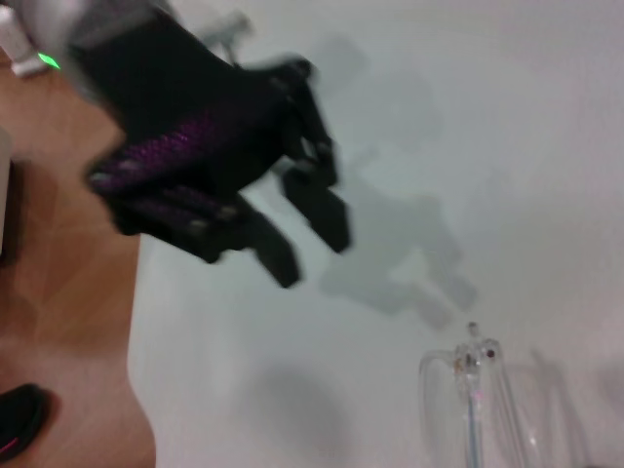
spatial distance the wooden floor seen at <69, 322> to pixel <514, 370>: 1.3 m
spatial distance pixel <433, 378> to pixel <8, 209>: 1.5 m
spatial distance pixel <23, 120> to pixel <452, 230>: 1.6 m
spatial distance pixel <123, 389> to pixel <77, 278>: 0.3 m
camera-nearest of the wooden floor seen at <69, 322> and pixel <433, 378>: pixel <433, 378>
